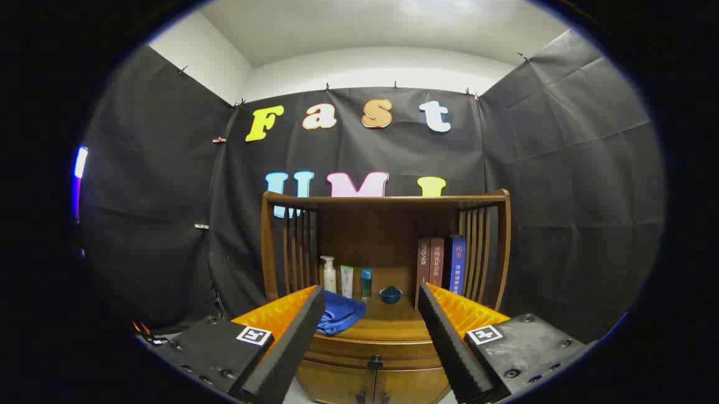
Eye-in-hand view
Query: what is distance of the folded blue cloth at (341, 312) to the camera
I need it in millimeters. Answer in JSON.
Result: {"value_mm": 450}
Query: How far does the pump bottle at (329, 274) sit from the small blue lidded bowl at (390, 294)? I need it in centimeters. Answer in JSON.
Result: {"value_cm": 22.3}
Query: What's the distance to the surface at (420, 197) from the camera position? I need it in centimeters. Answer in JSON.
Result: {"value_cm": 40.6}
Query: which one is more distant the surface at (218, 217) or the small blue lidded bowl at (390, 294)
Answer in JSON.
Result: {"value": "surface at (218, 217)"}
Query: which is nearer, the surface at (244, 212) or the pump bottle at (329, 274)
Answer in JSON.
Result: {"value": "pump bottle at (329, 274)"}
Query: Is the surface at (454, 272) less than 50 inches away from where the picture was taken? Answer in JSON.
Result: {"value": true}
